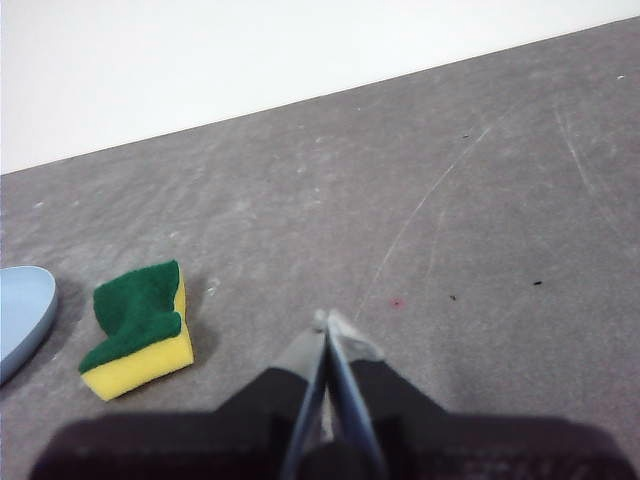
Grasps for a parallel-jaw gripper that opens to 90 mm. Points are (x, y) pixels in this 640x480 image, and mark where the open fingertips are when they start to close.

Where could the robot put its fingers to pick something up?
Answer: [[90, 348], [205, 301]]

